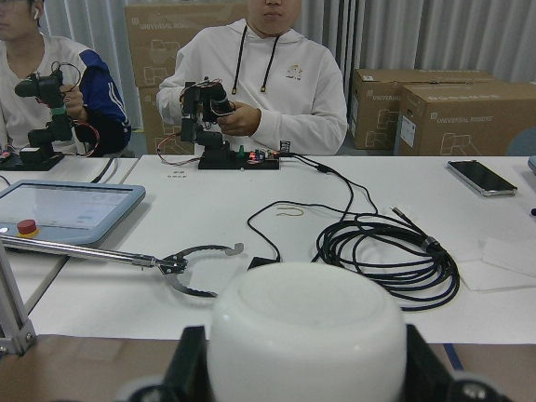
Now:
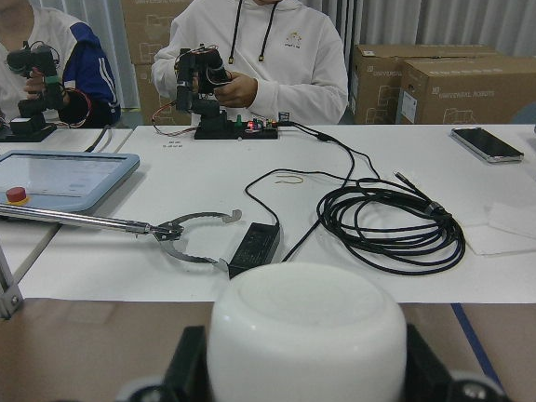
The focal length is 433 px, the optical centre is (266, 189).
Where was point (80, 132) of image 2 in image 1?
[86, 161]
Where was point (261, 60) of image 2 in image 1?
[263, 90]
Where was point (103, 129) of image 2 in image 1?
[110, 159]
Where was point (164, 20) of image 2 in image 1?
[168, 44]
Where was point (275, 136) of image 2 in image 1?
[277, 167]
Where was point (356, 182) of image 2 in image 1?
[355, 216]
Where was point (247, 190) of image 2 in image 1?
[249, 222]
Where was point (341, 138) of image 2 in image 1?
[340, 169]
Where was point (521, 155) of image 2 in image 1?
[515, 189]
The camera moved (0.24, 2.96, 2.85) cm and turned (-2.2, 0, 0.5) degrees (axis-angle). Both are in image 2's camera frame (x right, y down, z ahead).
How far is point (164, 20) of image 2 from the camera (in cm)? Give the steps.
Match in image 1: (168, 44)
Lens distortion: small
With the camera's turn undone = (168, 44) rotated by (2.2, 0, -0.5) degrees = (165, 26)
Shift in y = 26 - 20 = 6 px, too small to triangulate
Depth: about 262.3 cm
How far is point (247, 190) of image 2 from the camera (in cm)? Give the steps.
Match in image 1: (249, 222)
Lens distortion: small
With the camera's turn undone = (249, 222) rotated by (2.2, 0, -0.5) degrees = (249, 205)
Shift in y = 205 - 190 = 15 px
Pixels from centre = 205 - 189 = 16 px
Depth = (focal length * move down - pixels from centre * move ahead) / shift = (433 * 2.96 - 16 * 2.85) / 15 = (1281.68 - 45.6) / 15 = 1236.08 / 15 = 82.4 cm
